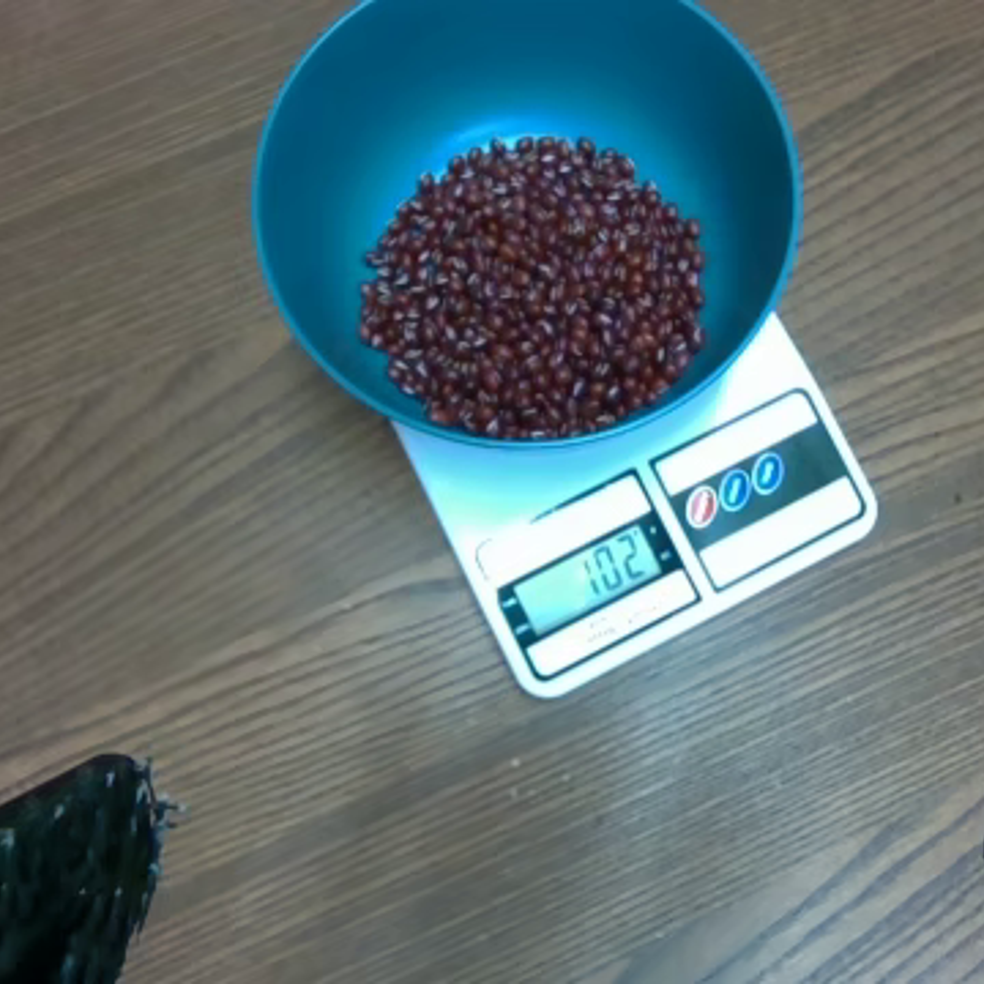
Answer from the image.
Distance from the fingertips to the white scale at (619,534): 9.4 in.
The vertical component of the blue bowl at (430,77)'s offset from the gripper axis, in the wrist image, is 2.6 in up.
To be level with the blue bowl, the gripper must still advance 11.1 in.
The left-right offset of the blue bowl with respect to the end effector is 2.2 in to the left.
